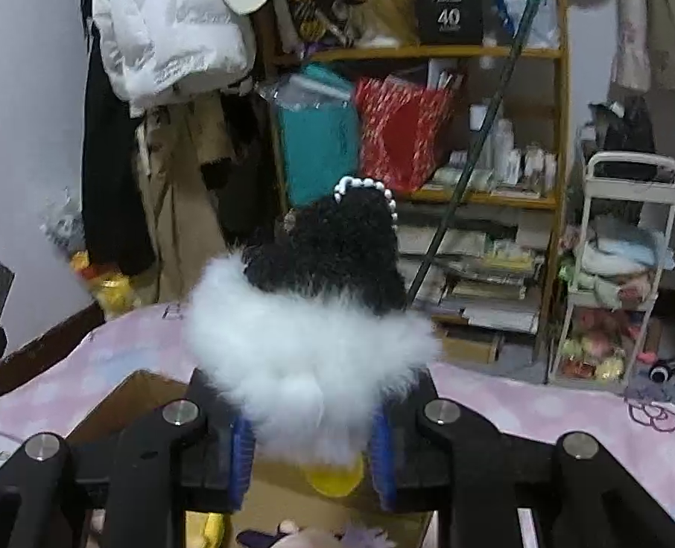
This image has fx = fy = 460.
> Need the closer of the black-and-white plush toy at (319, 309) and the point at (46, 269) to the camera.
The black-and-white plush toy at (319, 309).
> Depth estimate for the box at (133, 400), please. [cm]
About 33.7 centimetres.
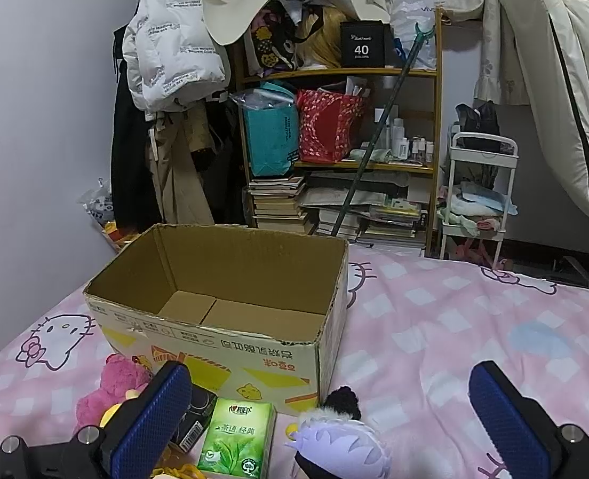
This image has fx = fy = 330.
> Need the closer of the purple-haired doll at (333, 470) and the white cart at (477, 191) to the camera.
The purple-haired doll.
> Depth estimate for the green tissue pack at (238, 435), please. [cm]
About 23.4 centimetres.
